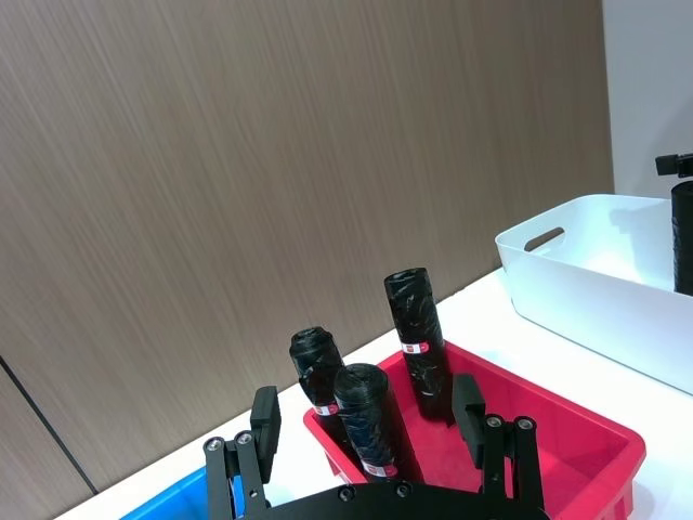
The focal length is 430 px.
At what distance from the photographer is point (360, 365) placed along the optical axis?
12.07 inches

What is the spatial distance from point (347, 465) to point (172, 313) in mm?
287

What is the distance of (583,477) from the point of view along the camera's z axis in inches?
13.68

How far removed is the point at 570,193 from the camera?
0.805 metres

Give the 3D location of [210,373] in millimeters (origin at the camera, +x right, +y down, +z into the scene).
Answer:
(-178, 155, 551)

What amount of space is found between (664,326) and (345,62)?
465 mm

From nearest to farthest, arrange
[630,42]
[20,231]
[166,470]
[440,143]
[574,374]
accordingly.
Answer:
[20,231] → [574,374] → [166,470] → [440,143] → [630,42]

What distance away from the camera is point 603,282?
0.428m

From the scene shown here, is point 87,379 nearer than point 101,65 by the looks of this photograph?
No

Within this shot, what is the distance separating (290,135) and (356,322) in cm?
28.4

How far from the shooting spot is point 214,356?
0.550 meters

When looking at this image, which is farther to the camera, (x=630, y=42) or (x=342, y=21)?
(x=630, y=42)

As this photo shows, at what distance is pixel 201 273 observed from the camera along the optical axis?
0.524 meters

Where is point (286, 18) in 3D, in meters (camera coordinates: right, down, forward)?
(-0.075, -0.285, 0.514)

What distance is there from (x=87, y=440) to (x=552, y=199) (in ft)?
2.656

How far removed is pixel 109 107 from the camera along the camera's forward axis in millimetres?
449

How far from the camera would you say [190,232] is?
509 mm

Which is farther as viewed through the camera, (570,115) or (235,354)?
(570,115)

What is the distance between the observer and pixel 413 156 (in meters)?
0.631

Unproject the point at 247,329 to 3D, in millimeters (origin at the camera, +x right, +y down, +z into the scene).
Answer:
(-133, 101, 563)

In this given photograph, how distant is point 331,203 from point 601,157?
22.94 inches

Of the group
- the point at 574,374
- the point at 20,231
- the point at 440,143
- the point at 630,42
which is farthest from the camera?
the point at 630,42

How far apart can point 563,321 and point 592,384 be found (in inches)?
3.39
